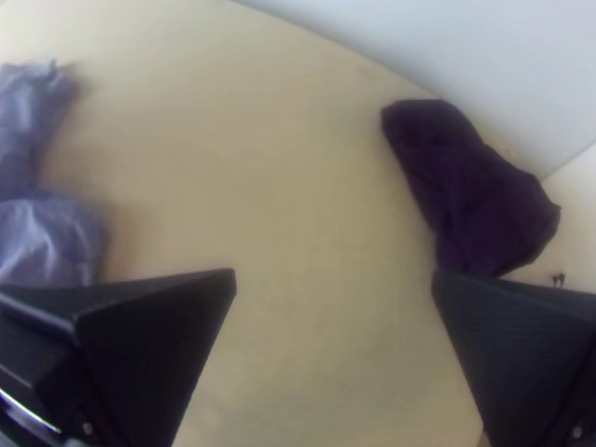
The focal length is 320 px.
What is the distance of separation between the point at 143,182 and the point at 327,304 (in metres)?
0.234

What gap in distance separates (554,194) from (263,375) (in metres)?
0.895

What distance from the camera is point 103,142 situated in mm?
322

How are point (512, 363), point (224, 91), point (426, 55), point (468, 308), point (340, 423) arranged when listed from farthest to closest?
1. point (426, 55)
2. point (224, 91)
3. point (340, 423)
4. point (468, 308)
5. point (512, 363)

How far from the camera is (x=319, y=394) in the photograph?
0.919ft

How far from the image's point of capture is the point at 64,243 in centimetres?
24.7

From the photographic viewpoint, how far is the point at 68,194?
292 mm

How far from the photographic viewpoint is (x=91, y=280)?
258 millimetres

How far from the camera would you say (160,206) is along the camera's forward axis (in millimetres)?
315

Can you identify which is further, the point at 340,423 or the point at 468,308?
the point at 340,423

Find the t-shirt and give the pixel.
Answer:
[23,230]

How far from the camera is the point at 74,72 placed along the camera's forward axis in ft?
1.132

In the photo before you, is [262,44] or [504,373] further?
[262,44]

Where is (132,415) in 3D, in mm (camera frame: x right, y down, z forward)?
(-37, 42, 54)

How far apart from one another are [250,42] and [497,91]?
1.791 ft

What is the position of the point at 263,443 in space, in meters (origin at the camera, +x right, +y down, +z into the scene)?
(-0.039, 0.209, 0.251)

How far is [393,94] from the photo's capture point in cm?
45.2

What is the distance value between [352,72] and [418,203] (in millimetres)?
231
